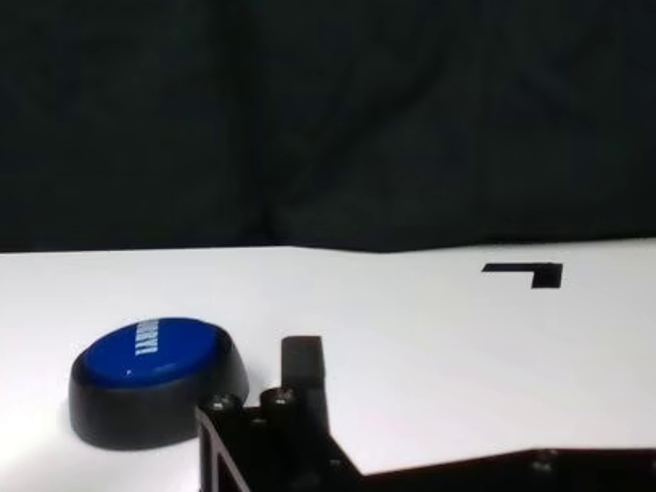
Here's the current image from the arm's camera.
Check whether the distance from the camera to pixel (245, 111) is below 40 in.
yes
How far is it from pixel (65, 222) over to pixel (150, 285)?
Roughly 5.0 in in a straight line.
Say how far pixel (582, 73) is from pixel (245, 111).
Roughly 9.1 in.
